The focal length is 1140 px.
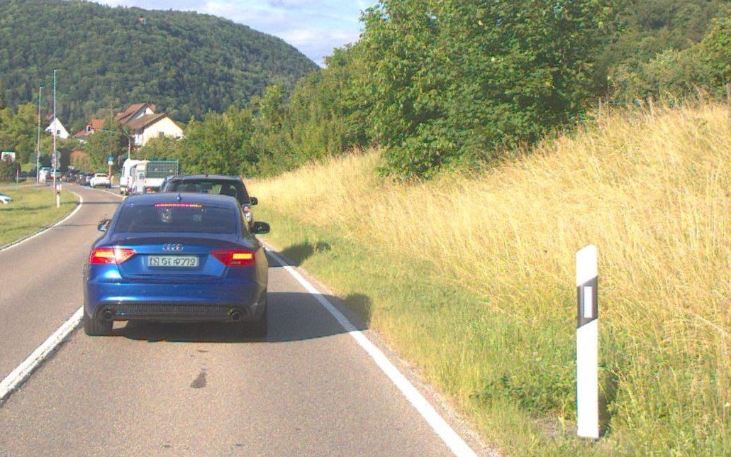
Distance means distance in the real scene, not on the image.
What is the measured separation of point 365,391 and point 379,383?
34cm

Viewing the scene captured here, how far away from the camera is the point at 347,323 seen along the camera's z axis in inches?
503

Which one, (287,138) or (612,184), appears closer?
(612,184)

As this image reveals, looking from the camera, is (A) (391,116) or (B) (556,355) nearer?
(B) (556,355)

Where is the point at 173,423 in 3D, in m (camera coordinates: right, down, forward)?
(-1.22, 1.18, 7.28)

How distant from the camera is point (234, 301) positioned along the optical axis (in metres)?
10.4

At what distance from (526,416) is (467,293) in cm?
656

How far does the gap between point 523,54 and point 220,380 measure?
19538 mm

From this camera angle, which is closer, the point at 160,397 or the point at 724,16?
the point at 160,397

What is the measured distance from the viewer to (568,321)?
31.9ft

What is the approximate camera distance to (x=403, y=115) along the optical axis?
1410 inches

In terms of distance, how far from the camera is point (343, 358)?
1029 cm

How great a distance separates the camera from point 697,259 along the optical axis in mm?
9886

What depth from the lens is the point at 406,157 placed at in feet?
116

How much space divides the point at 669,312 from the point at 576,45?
755 inches

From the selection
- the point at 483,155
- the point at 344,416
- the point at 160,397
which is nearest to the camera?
the point at 344,416

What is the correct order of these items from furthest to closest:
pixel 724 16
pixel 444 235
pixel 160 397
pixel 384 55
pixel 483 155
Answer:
pixel 724 16
pixel 384 55
pixel 483 155
pixel 444 235
pixel 160 397

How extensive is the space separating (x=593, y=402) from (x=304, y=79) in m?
65.9

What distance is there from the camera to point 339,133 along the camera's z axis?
57413mm

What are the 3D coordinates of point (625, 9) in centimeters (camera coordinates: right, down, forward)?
(631, -508, 2818)

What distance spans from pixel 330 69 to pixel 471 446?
210ft

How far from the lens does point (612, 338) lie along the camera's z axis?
8.88 metres

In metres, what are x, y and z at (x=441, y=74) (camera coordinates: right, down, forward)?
(1.89, -3.66, 28.64)
